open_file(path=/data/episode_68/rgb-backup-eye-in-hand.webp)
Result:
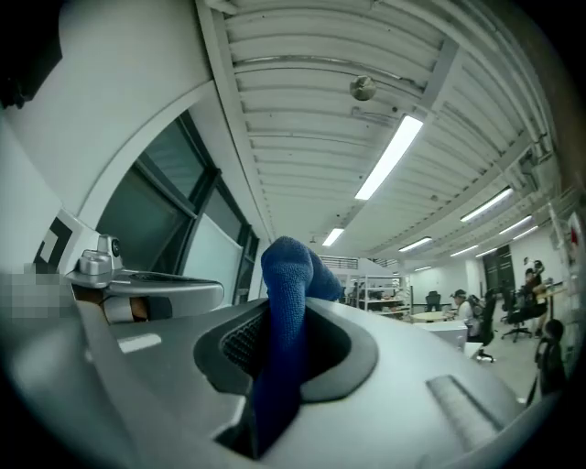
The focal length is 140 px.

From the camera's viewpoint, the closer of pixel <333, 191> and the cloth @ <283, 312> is the cloth @ <283, 312>.
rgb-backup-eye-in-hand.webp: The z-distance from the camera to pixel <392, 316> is 3.67 m.
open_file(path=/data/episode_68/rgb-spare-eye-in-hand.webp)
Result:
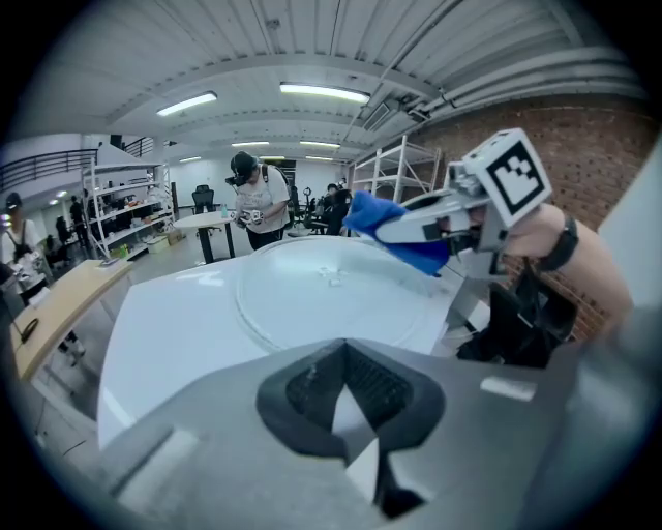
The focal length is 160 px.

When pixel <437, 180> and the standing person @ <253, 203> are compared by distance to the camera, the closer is the standing person @ <253, 203>.
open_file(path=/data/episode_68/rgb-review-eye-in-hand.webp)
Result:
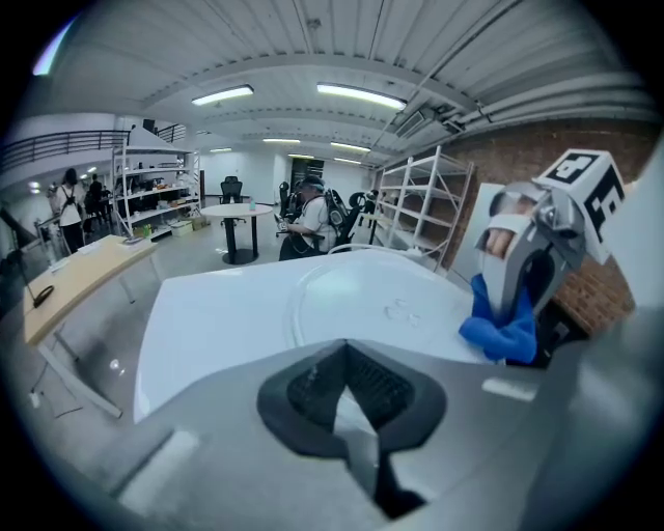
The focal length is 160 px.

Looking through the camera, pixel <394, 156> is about 4.41 m away.
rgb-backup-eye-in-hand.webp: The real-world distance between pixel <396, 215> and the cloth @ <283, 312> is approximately 3.27 m.
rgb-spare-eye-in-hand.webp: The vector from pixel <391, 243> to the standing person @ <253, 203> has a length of 1.41 m.
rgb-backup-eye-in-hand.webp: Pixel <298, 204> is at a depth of 2.56 m.
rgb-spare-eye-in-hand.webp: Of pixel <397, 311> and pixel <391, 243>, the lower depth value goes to pixel <397, 311>.
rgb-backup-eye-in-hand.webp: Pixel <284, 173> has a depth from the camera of 1.87 m.
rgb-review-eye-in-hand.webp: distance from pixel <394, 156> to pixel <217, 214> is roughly 5.25 m
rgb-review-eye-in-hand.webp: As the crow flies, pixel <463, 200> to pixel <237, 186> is 4.22 m.
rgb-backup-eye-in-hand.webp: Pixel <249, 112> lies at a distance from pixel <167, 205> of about 1.18 m.
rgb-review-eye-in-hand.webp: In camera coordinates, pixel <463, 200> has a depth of 1.70 m.
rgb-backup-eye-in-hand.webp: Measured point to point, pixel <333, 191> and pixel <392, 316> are 4.83 m apart.
